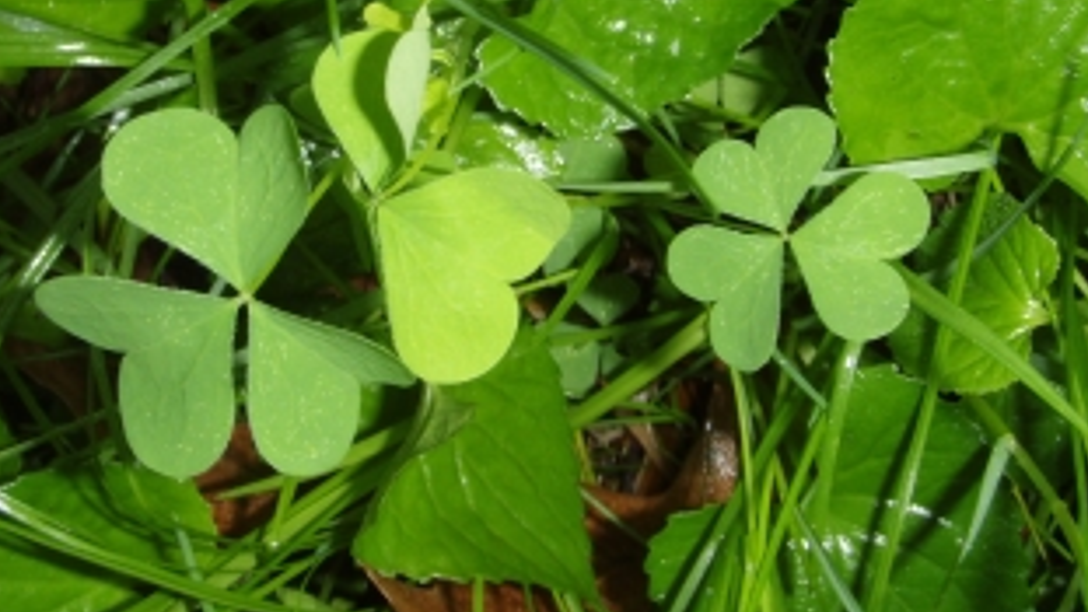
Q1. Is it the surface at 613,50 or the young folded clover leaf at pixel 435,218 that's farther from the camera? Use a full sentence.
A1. Comparing the young folded clover leaf at pixel 435,218 and the surface at 613,50, the more distant object is the surface at 613,50.

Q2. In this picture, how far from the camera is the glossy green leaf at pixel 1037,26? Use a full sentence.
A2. The distance between the lens and the glossy green leaf at pixel 1037,26 is 0.195m.

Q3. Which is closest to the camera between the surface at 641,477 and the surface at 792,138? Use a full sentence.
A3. In the comparison between the surface at 641,477 and the surface at 792,138, the closer to the camera is the surface at 792,138.

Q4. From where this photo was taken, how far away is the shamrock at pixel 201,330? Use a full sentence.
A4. The shamrock at pixel 201,330 lies at roughly 0.180m from the camera.

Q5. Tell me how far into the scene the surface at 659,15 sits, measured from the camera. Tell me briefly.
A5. The depth at the surface at 659,15 is 0.201m.

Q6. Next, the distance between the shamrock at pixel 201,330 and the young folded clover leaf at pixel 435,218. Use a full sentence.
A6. The distance of the shamrock at pixel 201,330 from the young folded clover leaf at pixel 435,218 is about 0.022m.

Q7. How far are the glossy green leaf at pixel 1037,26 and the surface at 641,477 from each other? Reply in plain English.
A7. Straight-line distance, the glossy green leaf at pixel 1037,26 to the surface at 641,477: 0.070m.

